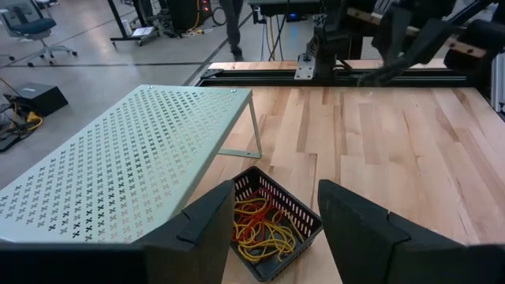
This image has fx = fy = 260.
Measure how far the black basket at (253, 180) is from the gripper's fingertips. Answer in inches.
Straight-line range from the fingertips to the black basket at (253, 180): 12.7 inches.
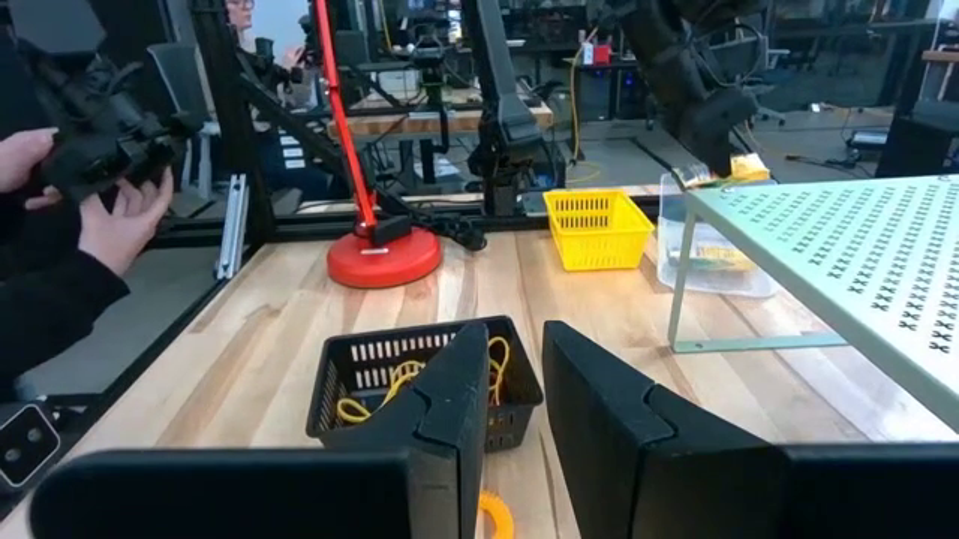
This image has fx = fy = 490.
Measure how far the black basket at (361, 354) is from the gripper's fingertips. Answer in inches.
Straight-line range from the fingertips to the black basket at (361, 354): 12.5 inches.
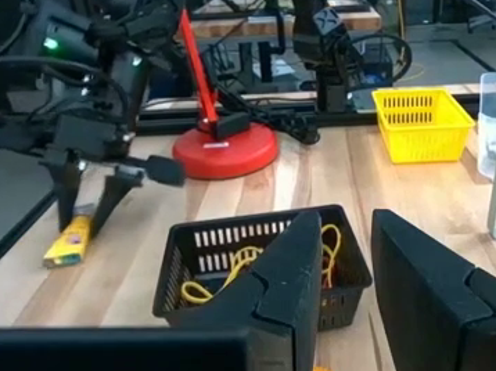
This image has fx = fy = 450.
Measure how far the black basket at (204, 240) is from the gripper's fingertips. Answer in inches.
Straight-line range from the fingertips to the black basket at (204, 240): 12.5 inches.
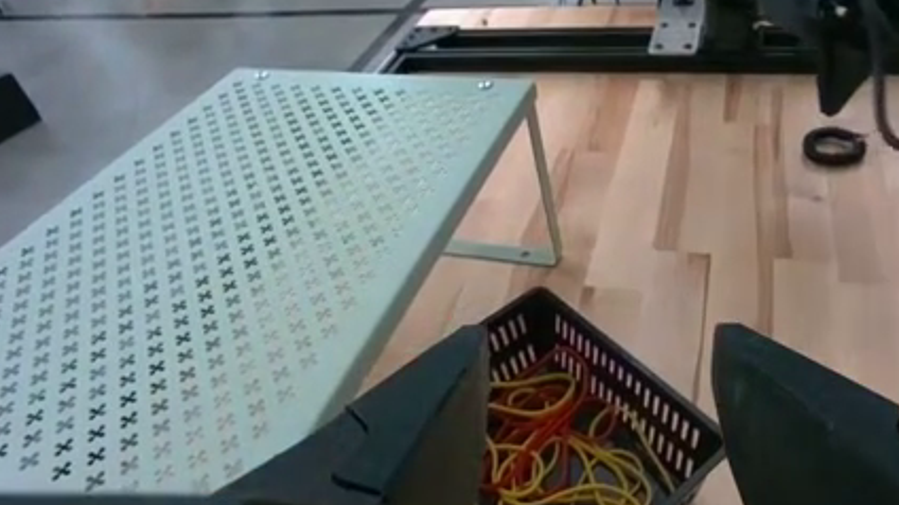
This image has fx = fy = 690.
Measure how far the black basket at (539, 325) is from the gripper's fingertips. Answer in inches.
Straight-line range from the fingertips to the black basket at (539, 325): 12.8 inches.
